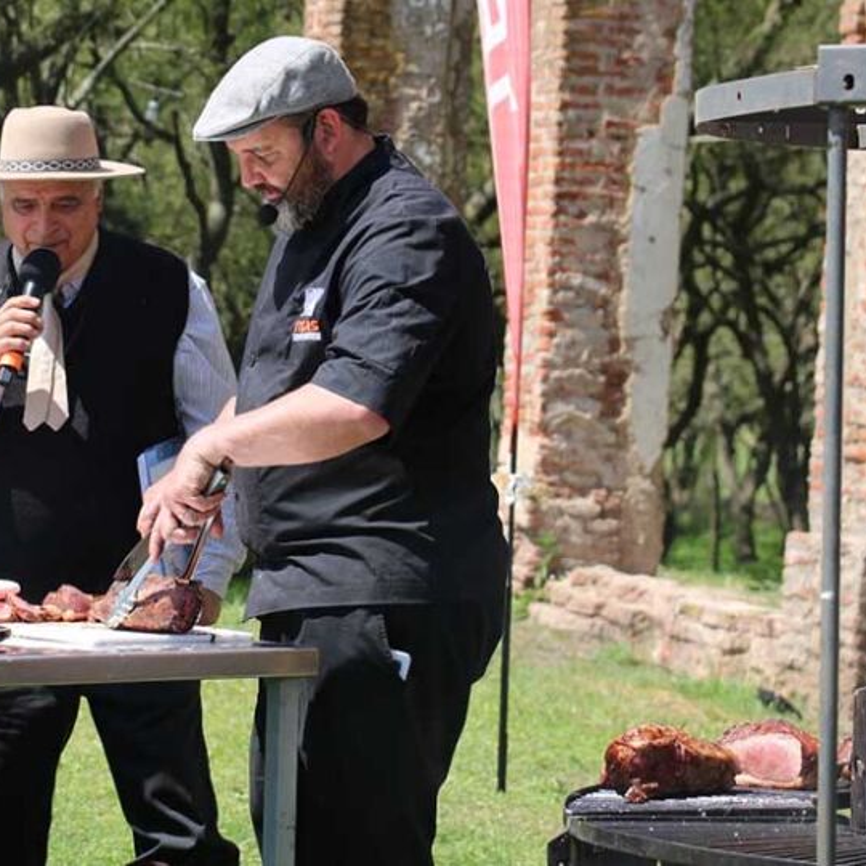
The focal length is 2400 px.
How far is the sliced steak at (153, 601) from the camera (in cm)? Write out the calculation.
Edge pixels: (96, 600), (211, 607)
Physical span ~ 22.1 cm
Span in the image = sqrt((211 - 96)**2 + (607 - 600)**2) = 115 px
Distance from the camera = focal length * physical span / span in the image = 2400 * 22.1 / 115 = 461.2 cm
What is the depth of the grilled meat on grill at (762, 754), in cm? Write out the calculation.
Edge pixels: (718, 742), (817, 742)
Physical span ~ 21.8 cm
Span in the image = 817 - 718 = 99 px
Distance from the camera = focal length * physical span / span in the image = 2400 * 21.8 / 99 = 528.5 cm
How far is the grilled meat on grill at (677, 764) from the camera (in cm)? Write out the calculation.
Edge pixels: (600, 781), (737, 764)
Physical span ~ 28.8 cm
Span in the image = sqrt((737 - 600)**2 + (781 - 764)**2) = 138 px
Distance from the camera = focal length * physical span / span in the image = 2400 * 28.8 / 138 = 500.9 cm
